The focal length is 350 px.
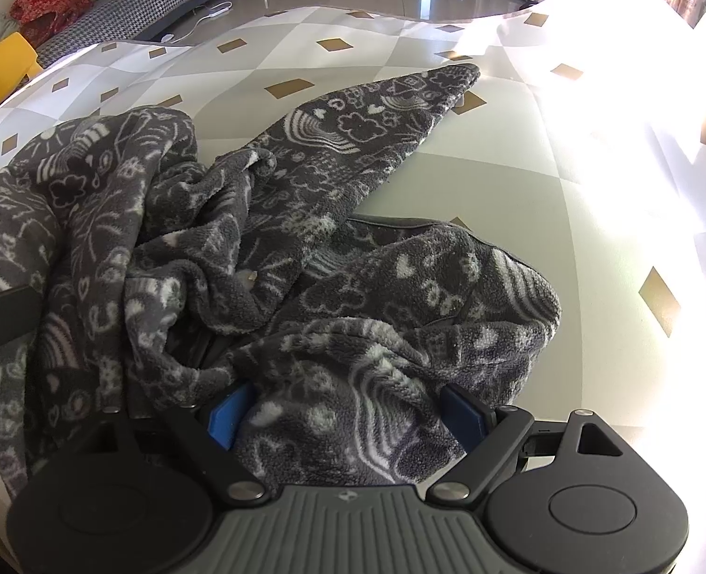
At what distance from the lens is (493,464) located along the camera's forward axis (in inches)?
2.50

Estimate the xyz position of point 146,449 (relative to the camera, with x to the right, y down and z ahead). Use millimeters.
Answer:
(-55, 43, 74)

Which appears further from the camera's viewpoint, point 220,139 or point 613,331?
point 220,139

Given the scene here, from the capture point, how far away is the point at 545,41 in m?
0.419

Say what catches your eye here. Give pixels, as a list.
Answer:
- fleece garment (297, 242)

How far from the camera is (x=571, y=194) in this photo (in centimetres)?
23.3

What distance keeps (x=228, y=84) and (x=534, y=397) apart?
456mm

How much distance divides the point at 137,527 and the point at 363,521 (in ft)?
0.129

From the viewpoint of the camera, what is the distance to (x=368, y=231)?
8.19 inches

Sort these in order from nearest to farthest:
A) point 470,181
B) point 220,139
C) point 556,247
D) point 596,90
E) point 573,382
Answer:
1. point 573,382
2. point 556,247
3. point 470,181
4. point 220,139
5. point 596,90

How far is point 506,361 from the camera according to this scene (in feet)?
0.421

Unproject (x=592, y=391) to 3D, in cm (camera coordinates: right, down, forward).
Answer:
(14.2, 5.9, 16.4)

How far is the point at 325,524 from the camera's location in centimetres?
4.8

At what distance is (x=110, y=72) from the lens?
542mm

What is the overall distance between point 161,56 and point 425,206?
0.794m

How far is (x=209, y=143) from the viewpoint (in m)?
0.280

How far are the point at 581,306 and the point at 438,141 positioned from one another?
0.551 feet

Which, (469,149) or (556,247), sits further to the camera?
(469,149)
